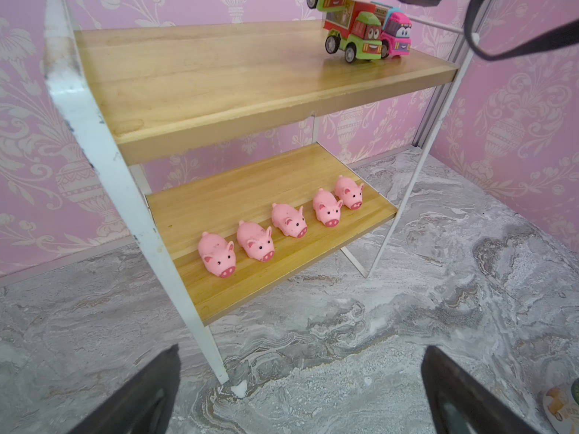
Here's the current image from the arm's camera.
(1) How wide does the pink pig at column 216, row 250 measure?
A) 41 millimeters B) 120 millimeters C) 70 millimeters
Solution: A) 41 millimeters
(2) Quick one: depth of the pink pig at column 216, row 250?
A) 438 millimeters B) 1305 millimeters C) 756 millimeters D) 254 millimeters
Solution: D) 254 millimeters
